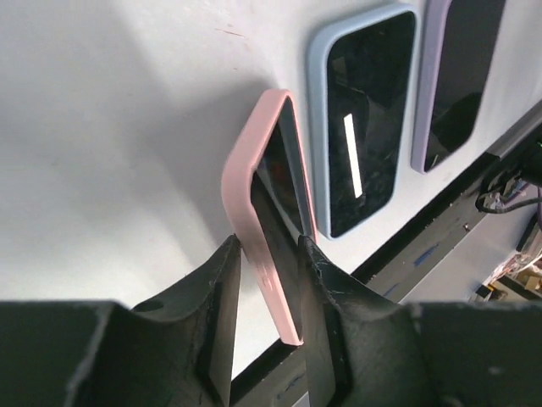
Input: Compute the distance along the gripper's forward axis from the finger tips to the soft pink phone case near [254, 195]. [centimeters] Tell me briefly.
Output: Looks like 0.7 cm.
